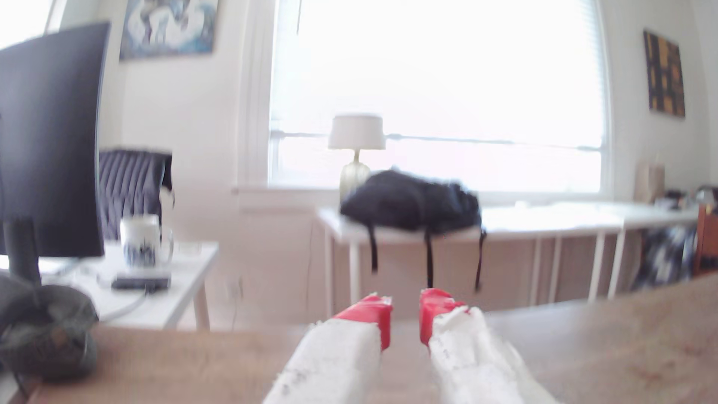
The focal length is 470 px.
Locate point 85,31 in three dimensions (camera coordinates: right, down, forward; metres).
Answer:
(-0.441, -0.272, 0.500)

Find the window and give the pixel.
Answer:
(446, 94)

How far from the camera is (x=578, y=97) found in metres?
2.17

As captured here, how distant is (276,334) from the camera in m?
0.55

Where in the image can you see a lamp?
(355,149)

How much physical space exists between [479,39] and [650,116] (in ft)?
3.93

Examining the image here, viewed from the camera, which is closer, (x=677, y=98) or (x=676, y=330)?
(x=676, y=330)

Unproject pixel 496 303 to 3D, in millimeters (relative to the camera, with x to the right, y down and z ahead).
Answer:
(589, 458, 2183)

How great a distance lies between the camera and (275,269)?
1.95 metres

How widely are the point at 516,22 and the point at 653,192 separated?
125.3 centimetres

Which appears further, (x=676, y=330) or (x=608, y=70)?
(x=608, y=70)

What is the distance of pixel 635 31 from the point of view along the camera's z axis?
7.120 ft

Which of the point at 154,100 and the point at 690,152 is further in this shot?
the point at 690,152

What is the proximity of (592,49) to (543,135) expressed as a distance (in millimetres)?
633

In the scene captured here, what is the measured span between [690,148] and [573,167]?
107.9cm

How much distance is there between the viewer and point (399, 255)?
1.91 m

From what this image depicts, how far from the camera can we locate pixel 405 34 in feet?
6.45

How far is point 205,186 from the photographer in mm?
1844

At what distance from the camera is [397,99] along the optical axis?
2.00 m
